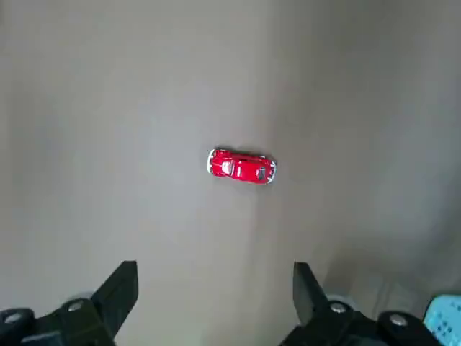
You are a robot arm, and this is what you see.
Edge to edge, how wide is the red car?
4.5cm

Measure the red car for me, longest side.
11.9cm

